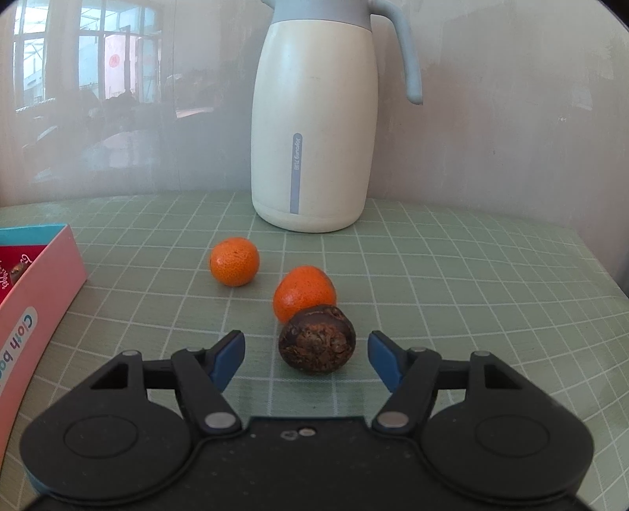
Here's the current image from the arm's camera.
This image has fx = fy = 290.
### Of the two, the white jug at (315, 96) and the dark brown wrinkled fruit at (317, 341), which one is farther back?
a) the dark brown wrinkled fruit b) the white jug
b

